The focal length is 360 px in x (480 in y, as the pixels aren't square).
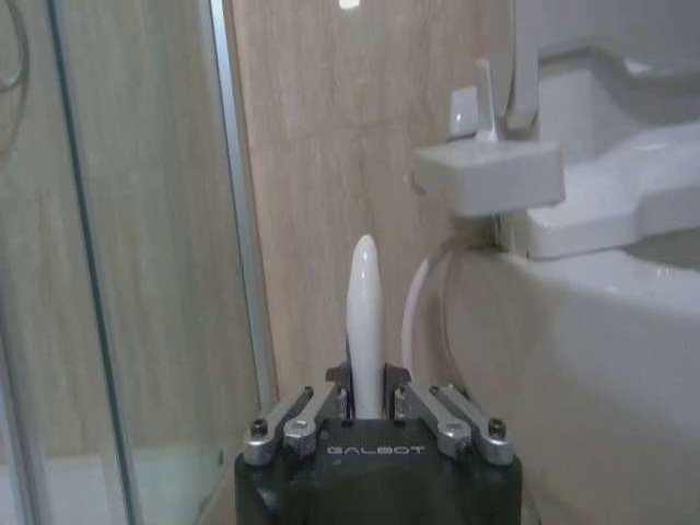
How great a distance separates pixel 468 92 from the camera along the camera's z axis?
0.536 m

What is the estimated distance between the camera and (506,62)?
1.181 feet

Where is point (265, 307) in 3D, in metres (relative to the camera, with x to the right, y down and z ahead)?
(-0.164, 0.058, 0.667)

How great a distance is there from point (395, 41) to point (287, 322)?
0.453 m

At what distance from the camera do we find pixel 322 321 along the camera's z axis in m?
0.679

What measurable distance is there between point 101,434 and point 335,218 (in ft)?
1.539

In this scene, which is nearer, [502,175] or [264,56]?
[502,175]

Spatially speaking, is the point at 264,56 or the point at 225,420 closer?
the point at 225,420

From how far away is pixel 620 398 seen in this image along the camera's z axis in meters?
0.228

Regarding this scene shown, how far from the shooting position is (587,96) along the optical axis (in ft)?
1.161

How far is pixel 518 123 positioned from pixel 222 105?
512 millimetres

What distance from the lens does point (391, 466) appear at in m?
0.111

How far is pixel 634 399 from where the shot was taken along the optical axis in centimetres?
21.8

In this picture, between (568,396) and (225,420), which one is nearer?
(568,396)

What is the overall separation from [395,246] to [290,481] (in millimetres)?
575

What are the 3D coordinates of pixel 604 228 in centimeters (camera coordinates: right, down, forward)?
(22.4, -2.6, 31.0)

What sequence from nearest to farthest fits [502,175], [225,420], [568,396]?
[502,175] < [568,396] < [225,420]

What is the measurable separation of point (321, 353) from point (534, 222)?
1.466 ft

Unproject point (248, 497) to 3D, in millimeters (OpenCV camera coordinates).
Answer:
(-32, 53, 109)

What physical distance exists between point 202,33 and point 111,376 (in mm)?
515

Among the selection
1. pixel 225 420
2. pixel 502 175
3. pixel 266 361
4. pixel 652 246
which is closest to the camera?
pixel 502 175

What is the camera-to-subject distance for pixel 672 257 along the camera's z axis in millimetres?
328

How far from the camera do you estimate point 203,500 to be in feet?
1.409
